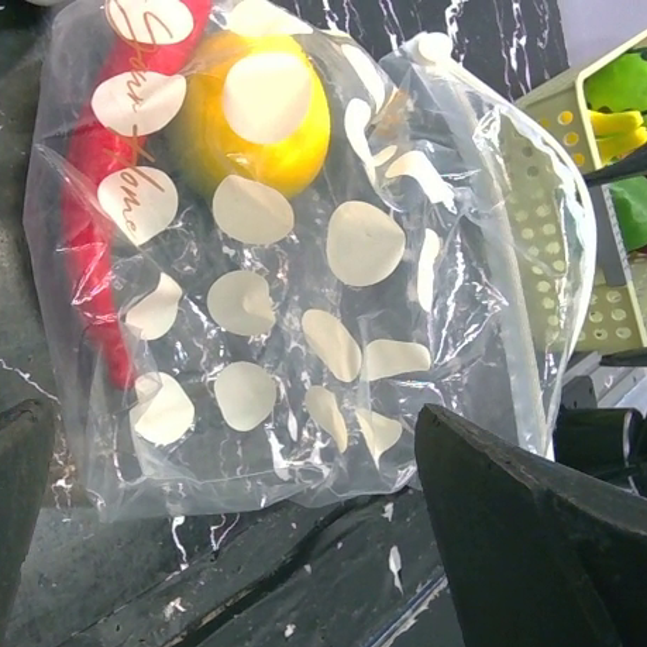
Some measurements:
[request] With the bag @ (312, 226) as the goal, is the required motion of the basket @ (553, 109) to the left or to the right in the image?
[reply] left
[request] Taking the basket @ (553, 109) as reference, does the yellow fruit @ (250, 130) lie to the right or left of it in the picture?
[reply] left
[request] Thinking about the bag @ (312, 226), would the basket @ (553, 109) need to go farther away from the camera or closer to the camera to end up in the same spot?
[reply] closer
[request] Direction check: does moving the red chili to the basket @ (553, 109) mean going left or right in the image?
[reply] right
